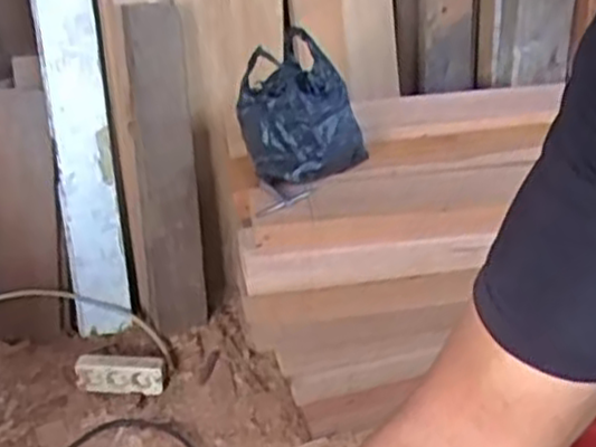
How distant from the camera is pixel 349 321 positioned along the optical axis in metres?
1.266

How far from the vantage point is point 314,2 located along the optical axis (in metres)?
1.530

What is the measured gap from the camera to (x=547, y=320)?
0.316 meters

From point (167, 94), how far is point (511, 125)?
1.975 ft

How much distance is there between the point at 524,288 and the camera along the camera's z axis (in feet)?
1.046

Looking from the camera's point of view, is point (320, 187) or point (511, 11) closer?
point (320, 187)

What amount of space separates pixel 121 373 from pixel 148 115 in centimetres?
46.1

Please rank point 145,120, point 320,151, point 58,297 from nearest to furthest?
1. point 320,151
2. point 145,120
3. point 58,297

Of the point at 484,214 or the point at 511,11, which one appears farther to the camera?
the point at 511,11

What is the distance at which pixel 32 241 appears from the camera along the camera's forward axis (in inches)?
60.58

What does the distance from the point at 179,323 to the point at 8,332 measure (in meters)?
0.343

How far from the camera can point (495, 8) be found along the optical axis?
1.524 meters

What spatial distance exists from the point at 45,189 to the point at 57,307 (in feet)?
0.772

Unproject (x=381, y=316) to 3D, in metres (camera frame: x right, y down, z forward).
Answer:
(0.132, 0.147, 1.272)

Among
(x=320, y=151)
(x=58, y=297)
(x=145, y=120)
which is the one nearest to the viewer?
(x=320, y=151)

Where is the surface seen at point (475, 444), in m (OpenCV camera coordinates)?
(0.079, 0.098, 0.360)

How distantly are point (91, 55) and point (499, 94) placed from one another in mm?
763

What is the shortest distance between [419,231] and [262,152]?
10.58 inches

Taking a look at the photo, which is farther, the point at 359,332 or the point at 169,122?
the point at 169,122

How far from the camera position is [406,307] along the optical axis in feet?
4.171

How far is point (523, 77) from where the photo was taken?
1528 mm

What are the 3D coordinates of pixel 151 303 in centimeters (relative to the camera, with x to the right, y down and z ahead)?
(-28.5, 15.6, 157.6)

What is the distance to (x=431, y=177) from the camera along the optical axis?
127.3 cm
